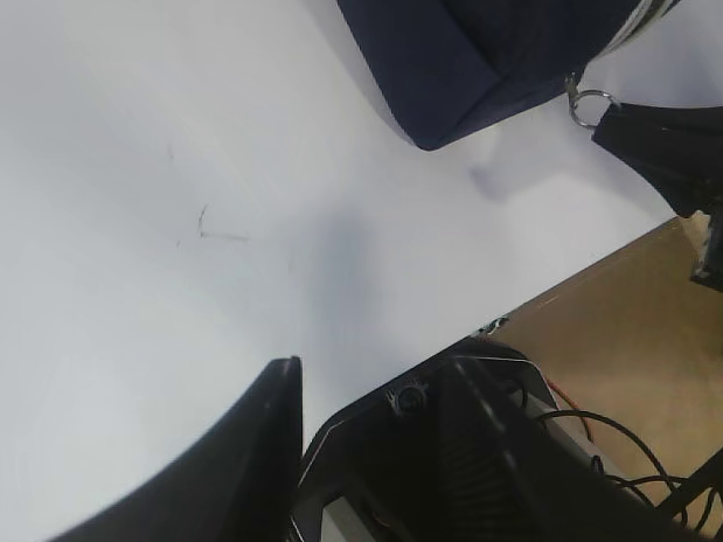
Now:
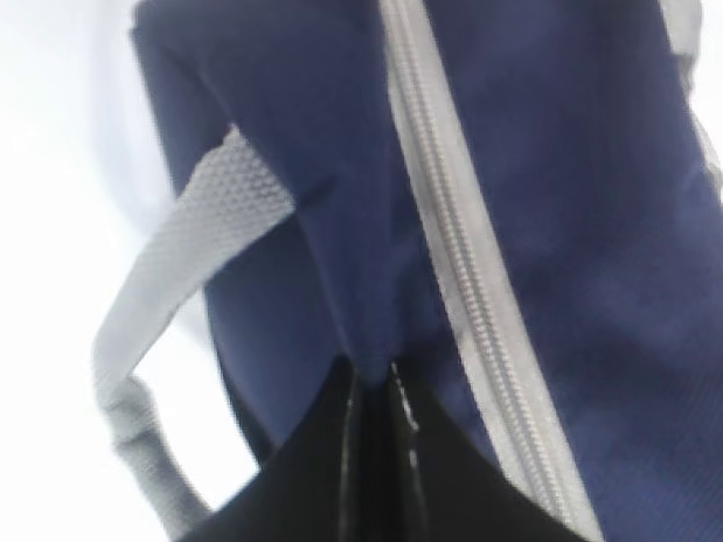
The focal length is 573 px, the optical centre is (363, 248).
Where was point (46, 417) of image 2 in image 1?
[105, 58]
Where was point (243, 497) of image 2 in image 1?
on the gripper
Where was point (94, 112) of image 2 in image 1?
out of view
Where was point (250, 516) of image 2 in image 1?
on the gripper
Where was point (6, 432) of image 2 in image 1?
[73, 54]
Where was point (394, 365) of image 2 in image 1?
on the gripper
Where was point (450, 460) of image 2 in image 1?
on the gripper
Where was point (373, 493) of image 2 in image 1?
on the gripper
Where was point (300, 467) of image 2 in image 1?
on the gripper
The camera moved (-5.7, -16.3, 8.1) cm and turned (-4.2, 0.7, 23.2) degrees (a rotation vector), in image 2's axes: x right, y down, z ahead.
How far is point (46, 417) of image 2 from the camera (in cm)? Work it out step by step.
Match in image 1: (105, 58)
Lens distortion: small
Without the rotation = (105, 58) rotated by (4.2, -0.7, -23.2) degrees = (27, 133)
Shift in y = 133 - 417 = -284 px
Pixels from centre = 133 - 248 = -115 px
Depth = (focal length * move down - pixels from centre * move ahead) / shift = (573 * (-16.3) - (-115) * 8.1) / (-284) = (-9339.9 - (-931.5)) / (-284) = -8408.4 / (-284) = 29.6 cm
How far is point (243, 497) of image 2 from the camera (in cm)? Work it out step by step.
Match in image 1: it moves with the camera, so can't triangulate
Estimated depth: about 7.0 cm
